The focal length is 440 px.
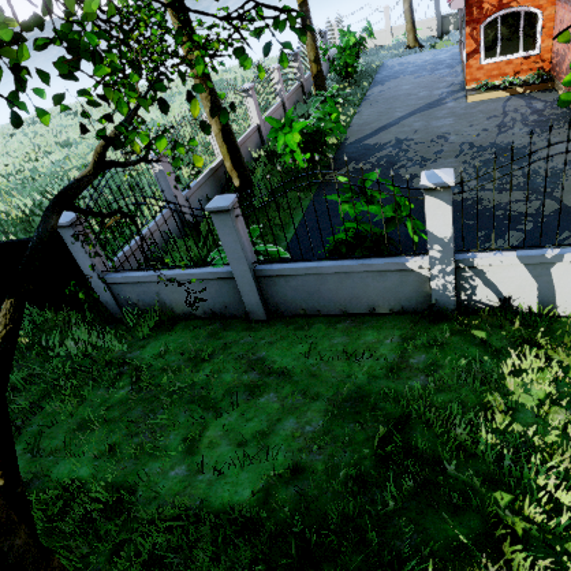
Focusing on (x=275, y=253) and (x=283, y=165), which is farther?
(x=283, y=165)

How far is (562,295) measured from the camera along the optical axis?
632 centimetres

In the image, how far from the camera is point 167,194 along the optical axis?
11251 millimetres

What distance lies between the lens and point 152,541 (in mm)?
5038

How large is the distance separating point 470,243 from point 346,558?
6.53 meters

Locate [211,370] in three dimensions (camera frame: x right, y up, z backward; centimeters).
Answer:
(-120, -139, -714)

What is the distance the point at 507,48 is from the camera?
15.9m

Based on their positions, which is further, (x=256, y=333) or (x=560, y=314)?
(x=256, y=333)

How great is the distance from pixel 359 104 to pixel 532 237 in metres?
13.9

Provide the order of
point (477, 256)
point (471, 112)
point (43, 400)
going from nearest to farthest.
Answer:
point (477, 256) → point (43, 400) → point (471, 112)

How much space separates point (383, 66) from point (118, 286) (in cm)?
2335

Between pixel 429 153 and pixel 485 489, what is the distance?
10941mm

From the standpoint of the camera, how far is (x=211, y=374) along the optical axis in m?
7.12

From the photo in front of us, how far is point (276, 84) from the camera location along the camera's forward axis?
729 inches

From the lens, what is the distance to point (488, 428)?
5.11 m

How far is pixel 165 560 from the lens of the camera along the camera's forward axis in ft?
15.0

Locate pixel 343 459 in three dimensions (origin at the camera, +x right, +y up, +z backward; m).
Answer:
(0.71, -2.12, -5.29)

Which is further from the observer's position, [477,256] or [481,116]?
[481,116]

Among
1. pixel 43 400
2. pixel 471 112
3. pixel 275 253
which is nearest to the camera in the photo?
pixel 43 400

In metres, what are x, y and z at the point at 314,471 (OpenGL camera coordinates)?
(0.36, -2.25, -5.25)

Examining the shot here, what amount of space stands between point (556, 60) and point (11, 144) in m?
35.0

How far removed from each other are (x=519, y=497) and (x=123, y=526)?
14.7 ft

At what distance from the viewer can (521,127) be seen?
43.0 ft
